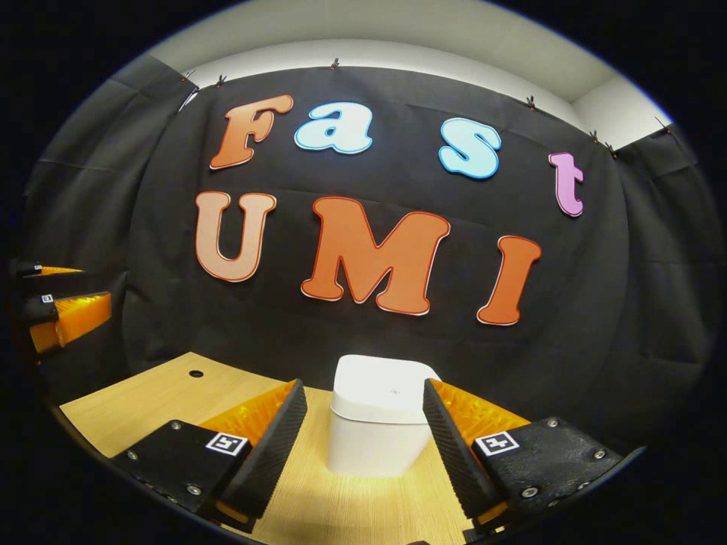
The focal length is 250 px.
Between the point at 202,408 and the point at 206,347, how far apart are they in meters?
0.334

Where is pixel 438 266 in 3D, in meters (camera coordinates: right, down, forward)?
(0.194, -0.020, 0.607)

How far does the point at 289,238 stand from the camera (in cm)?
63.0

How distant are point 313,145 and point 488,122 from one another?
55.0 centimetres

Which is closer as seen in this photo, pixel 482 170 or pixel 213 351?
pixel 482 170

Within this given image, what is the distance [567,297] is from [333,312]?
0.750 metres

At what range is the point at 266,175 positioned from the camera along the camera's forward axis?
2.007 feet

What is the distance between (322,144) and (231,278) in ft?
1.720

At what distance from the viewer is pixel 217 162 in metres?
0.613

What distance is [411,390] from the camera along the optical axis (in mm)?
348

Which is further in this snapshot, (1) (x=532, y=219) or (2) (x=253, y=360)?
(2) (x=253, y=360)

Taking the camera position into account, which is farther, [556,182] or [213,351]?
[213,351]

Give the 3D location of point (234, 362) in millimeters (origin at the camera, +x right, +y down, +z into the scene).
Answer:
(-460, 358, 716)

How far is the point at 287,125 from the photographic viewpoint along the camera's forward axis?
0.590 m

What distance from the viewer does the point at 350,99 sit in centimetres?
57.1

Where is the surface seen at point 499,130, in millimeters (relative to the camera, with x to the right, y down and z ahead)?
(424, -509, 542)

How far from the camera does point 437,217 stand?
1.933 ft

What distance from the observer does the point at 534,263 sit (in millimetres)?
575

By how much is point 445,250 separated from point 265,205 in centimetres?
51.1

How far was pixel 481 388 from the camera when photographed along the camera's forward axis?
645mm

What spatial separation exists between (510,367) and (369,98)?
1.066m
